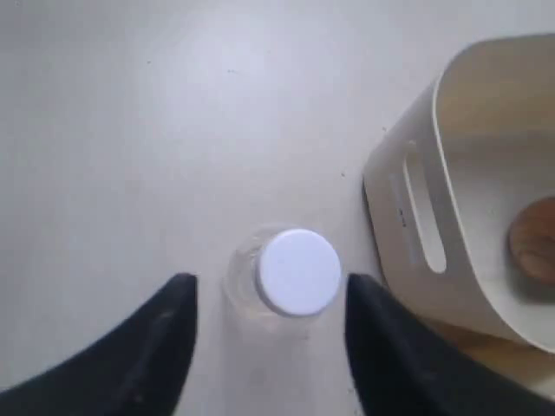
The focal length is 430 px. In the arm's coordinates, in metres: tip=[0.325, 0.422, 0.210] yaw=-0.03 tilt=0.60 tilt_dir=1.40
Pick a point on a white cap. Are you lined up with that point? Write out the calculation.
White cap: pixel (299, 268)
Spot straight below the gripper: (257, 299)
Offset right in the image ≈ 0.019 m
Offset up in the image ≈ 0.014 m
Image right, in the arm's axes = (cos(yaw), sin(yaw)) = (cos(-0.03), sin(-0.03)) = (1.000, -0.030)
Image up, in the arm's axes = (-sin(yaw), cos(yaw)) = (0.030, 1.000)
Move = offset right * image right + offset up * image up = 0.019 * (1.000, -0.030) + 0.014 * (0.030, 1.000) = (0.019, 0.013) m
Goal = tip + move = (0.325, 0.422) + (0.019, 0.013) = (0.344, 0.435) m
Length of the move = sqrt(0.019^2 + 0.013^2) = 0.023 m
Lined up (within 0.02 m)? 0.023 >= 0.02, so no
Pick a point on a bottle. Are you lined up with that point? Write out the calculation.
Bottle: pixel (282, 279)
Spot straight below the gripper: (257, 299)
Offset right in the image ≈ 0.011 m
Offset up in the image ≈ 0.009 m
Image right, in the arm's axes = (cos(yaw), sin(yaw)) = (cos(-0.03), sin(-0.03)) = (1.000, -0.030)
Image up, in the arm's axes = (-sin(yaw), cos(yaw)) = (0.030, 1.000)
Move = offset right * image right + offset up * image up = 0.011 * (1.000, -0.030) + 0.009 * (0.030, 1.000) = (0.011, 0.009) m
Goal = tip + move = (0.325, 0.422) + (0.011, 0.009) = (0.336, 0.431) m
Length of the move = sqrt(0.011^2 + 0.009^2) = 0.014 m
Lined up (within 0.02 m)? 0.014 < 0.02, so yes
